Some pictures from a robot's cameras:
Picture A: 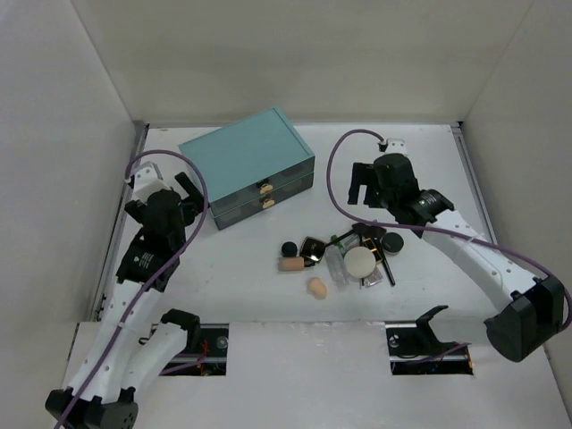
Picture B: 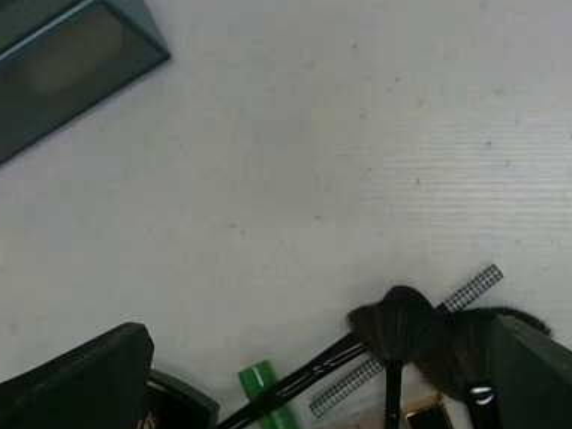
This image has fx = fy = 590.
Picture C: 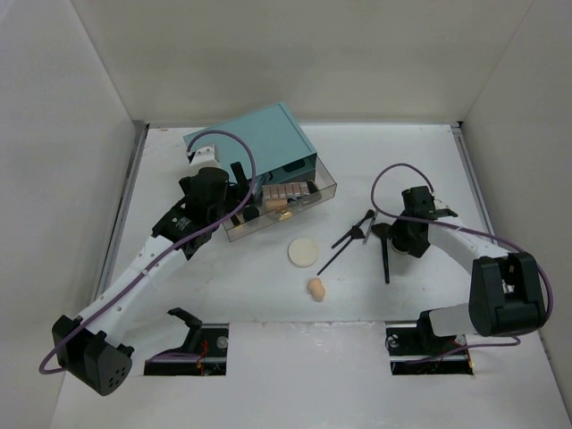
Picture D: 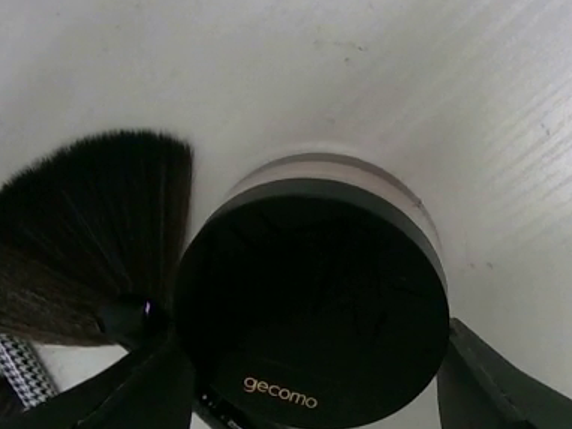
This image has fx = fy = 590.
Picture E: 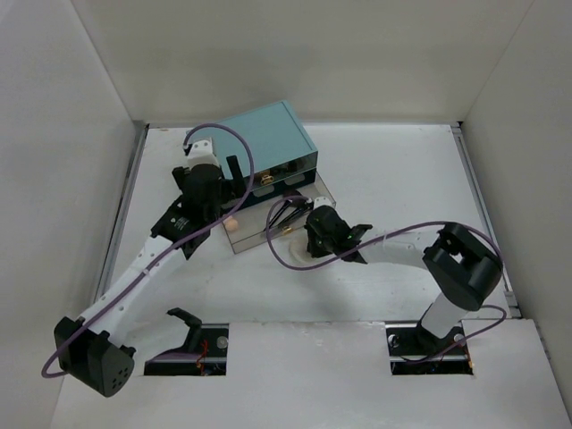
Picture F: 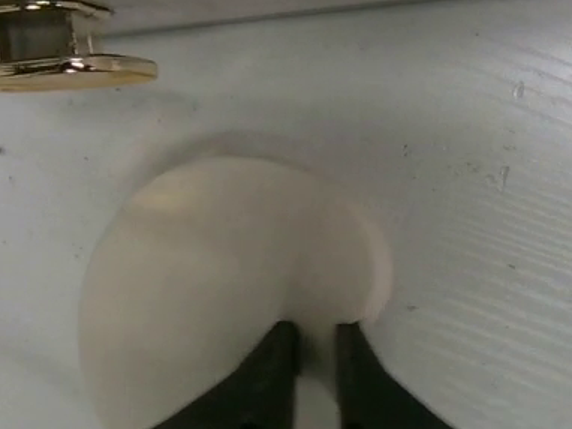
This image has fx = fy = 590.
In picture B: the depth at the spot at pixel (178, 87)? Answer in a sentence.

The distance between the lens and the spot at pixel (178, 87) is 14.4in.

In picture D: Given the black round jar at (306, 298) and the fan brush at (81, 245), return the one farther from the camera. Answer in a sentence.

Of the black round jar at (306, 298) and the fan brush at (81, 245), the camera is farther from the fan brush.

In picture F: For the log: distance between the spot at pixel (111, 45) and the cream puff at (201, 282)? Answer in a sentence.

From the spot at pixel (111, 45) to the cream puff at (201, 282) it is 2.6in.

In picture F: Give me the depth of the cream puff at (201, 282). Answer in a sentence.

The picture puts the cream puff at (201, 282) at a depth of 6.4in.

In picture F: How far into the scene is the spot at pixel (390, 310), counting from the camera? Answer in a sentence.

The spot at pixel (390, 310) appears at a camera distance of 5.9in.

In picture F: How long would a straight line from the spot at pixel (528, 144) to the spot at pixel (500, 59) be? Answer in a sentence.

The real-world distance between the spot at pixel (528, 144) and the spot at pixel (500, 59) is approximately 0.8in.

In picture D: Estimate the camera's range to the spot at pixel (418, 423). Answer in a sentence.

As far as I can tell, the spot at pixel (418, 423) is 6.7in from the camera.

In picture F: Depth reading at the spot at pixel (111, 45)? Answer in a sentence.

The distance between the lens and the spot at pixel (111, 45) is 6.4in.

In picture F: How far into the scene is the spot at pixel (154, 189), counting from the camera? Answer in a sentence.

From where the picture was taken, the spot at pixel (154, 189) is about 6.4in away.

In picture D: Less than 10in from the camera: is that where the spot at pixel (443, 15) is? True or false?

true

